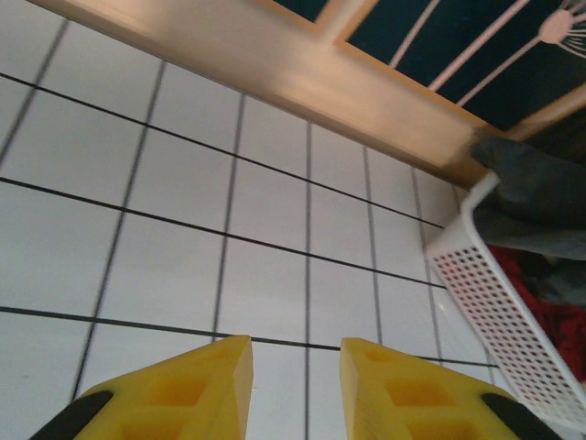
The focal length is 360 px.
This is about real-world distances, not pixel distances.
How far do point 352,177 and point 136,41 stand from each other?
0.31 meters

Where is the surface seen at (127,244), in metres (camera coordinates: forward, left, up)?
(0.321, 0.145, -0.020)

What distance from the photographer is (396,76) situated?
0.46 metres

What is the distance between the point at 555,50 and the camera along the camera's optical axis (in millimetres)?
429

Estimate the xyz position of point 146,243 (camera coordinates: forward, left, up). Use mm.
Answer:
(329, 132, -19)

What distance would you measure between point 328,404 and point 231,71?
0.40 m

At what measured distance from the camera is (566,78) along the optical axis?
0.46 m

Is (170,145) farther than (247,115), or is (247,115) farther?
(247,115)

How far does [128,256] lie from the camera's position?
0.32m

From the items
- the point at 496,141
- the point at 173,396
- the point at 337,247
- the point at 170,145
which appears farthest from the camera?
the point at 496,141

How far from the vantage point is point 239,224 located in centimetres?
38.6

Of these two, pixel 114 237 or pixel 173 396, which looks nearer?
pixel 173 396

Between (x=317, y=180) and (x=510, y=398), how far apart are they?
0.42m

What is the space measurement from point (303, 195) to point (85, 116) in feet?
0.81

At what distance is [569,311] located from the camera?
0.56 meters

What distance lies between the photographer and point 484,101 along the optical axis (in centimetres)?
50.1

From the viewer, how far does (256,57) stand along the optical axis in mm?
434

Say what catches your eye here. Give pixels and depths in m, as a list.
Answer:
- basket (494, 303): 0.443 m
